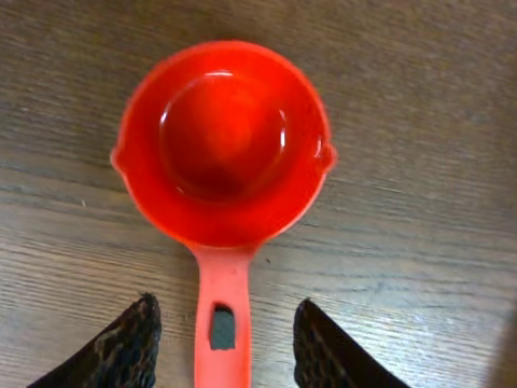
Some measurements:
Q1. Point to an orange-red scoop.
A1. (222, 140)

